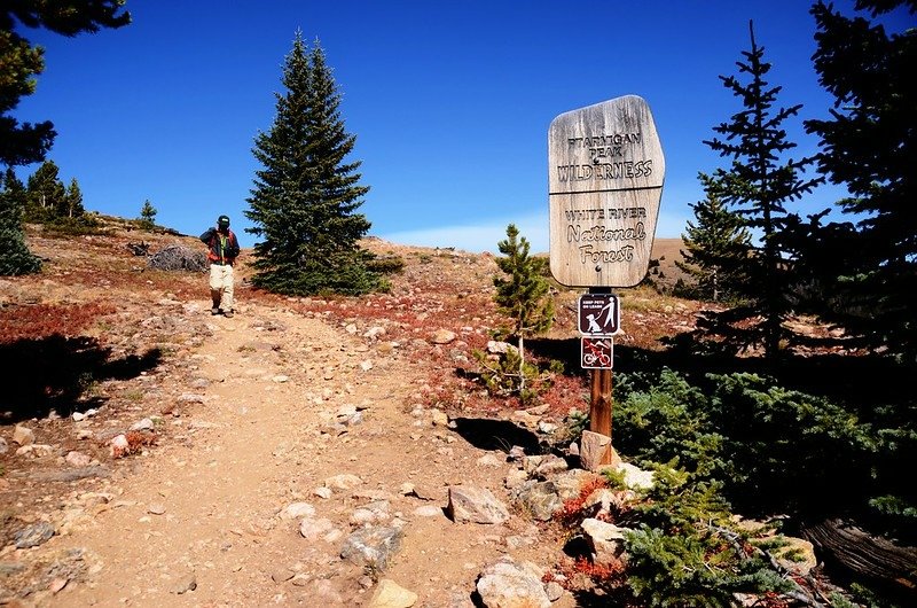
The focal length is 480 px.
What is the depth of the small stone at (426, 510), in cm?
599.2
